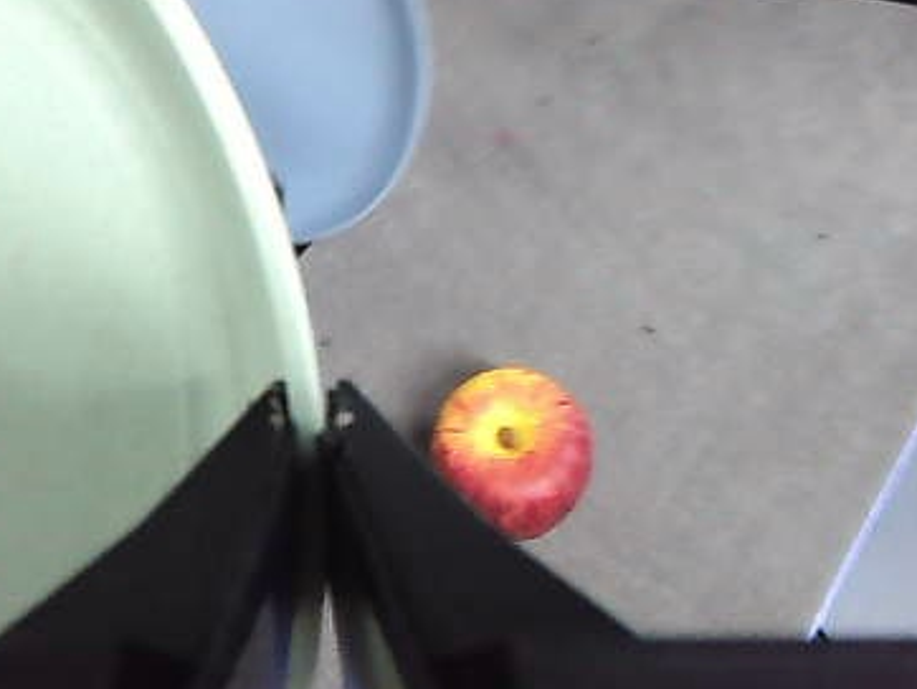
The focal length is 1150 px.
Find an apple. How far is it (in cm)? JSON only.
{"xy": [512, 447], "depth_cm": 50.3}
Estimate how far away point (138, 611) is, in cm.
8.3
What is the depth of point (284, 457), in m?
0.11
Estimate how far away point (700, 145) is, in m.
0.65
